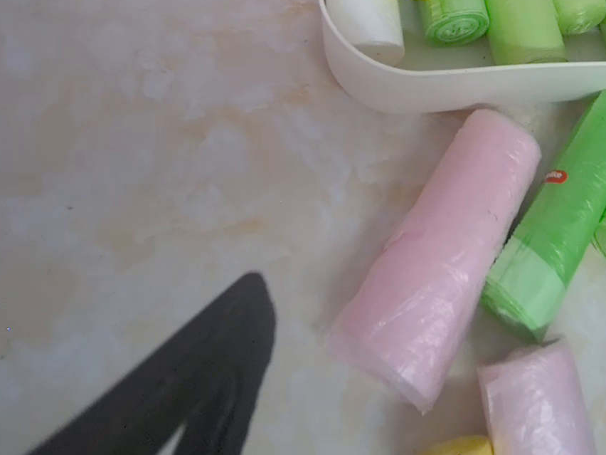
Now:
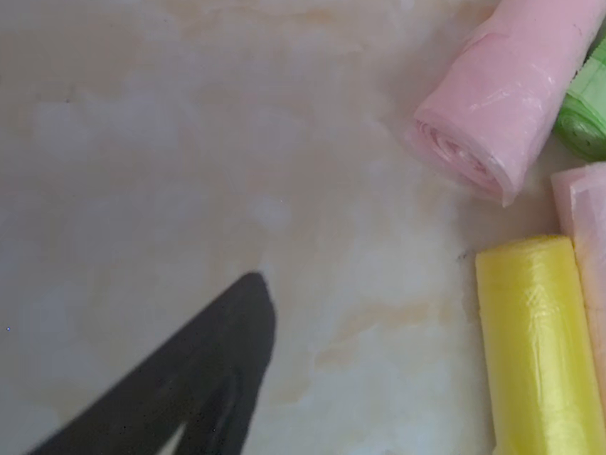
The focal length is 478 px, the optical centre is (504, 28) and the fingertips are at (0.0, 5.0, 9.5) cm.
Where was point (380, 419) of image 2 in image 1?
out of view
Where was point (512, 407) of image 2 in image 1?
out of view
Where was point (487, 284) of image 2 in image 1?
out of view
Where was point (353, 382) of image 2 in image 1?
out of view
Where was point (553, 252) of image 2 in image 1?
out of view
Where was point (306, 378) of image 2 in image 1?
out of view
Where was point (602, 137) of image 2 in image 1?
[521, 324]
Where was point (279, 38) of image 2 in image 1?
[210, 255]
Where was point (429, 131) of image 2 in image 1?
[349, 338]
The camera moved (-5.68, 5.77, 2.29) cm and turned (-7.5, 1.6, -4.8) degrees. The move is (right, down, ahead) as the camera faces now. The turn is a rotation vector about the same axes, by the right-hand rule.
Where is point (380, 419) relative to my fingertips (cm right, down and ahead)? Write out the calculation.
In image 1: out of view, so can't triangulate
Depth ≈ 18.9 cm
Right of the camera ≈ -4.9 cm
Down from the camera ≈ 14.5 cm
Offset = (right, down, depth) − fingertips = (-4.9, 14.5, 18.9) − (0.0, 5.0, 9.5) = (-4.9, 9.5, 9.4) cm
If I closed now, would that point be between the fingertips? no
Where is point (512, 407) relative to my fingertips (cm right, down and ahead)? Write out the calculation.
In image 1: out of view, so can't triangulate
Depth ≈ 17.8 cm
Right of the camera ≈ 0.3 cm
Down from the camera ≈ 13.2 cm
Offset = (right, down, depth) − fingertips = (0.3, 13.2, 17.8) − (0.0, 5.0, 9.5) = (0.3, 8.2, 8.3) cm
If I closed now, would that point be between the fingertips? no
